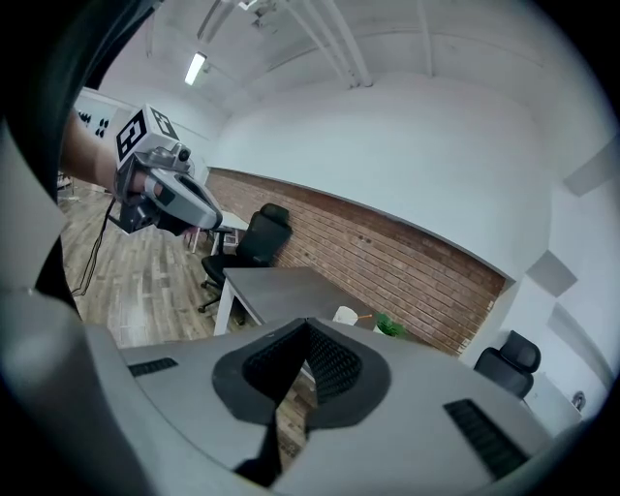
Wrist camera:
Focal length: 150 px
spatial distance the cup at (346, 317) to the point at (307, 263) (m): 0.8
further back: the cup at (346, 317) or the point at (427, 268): point at (427, 268)
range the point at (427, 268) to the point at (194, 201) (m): 1.2
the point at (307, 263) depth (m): 1.4
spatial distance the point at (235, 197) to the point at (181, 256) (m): 1.2
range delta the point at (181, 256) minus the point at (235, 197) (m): -0.6
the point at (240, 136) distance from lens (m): 2.2
